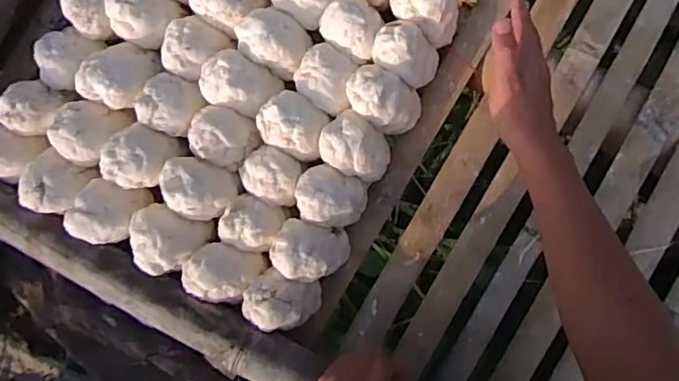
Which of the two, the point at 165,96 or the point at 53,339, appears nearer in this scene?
the point at 165,96

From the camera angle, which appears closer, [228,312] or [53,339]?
[228,312]

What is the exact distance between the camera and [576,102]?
26.49 inches

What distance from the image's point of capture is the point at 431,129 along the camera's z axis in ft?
2.254

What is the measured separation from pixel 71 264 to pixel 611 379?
0.554 m

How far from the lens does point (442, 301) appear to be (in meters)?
0.664

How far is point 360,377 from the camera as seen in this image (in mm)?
541

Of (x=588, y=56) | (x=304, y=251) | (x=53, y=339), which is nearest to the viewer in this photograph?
(x=304, y=251)

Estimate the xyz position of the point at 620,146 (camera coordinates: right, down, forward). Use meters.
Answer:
(0.336, -0.052, 0.660)

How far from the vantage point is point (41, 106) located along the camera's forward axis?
25.20 inches

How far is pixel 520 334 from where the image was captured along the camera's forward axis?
65.7 centimetres

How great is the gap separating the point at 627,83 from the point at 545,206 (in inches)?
10.48

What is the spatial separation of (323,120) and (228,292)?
0.734 feet

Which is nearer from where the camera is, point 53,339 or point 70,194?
point 70,194

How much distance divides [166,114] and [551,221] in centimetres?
42.5

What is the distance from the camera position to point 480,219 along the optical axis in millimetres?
667

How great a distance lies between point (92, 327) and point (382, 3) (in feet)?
3.743

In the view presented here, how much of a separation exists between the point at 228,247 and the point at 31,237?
229 millimetres

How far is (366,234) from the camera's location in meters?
0.679

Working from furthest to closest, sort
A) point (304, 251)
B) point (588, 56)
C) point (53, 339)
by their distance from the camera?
point (53, 339) > point (588, 56) > point (304, 251)

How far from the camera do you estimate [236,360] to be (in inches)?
23.65

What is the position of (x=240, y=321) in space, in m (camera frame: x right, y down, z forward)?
(-0.111, 0.147, 0.621)

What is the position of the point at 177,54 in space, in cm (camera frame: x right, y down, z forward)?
(-18.5, -15.6, 63.0)
